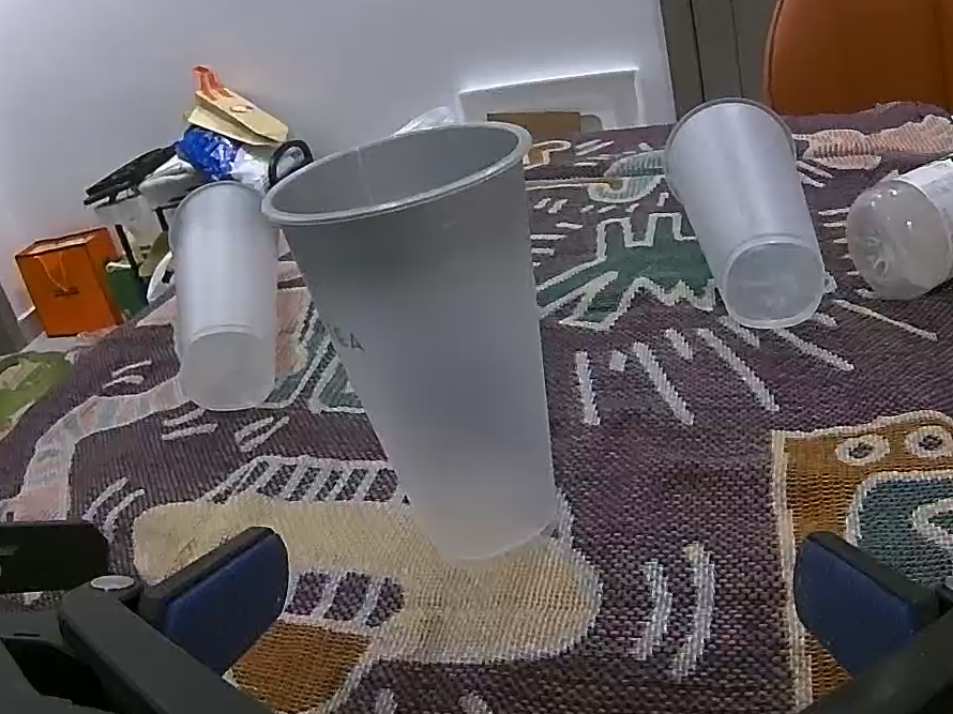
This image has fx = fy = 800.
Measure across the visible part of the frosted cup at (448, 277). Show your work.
Real size ~ 14.4 cm
Opposite edges: (380, 141), (556, 495)
Size in pixels = sqrt((556 - 380)**2 + (495 - 141)**2) = 395 px
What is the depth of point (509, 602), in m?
0.27
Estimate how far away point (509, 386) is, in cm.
25.5
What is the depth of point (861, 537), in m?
0.26
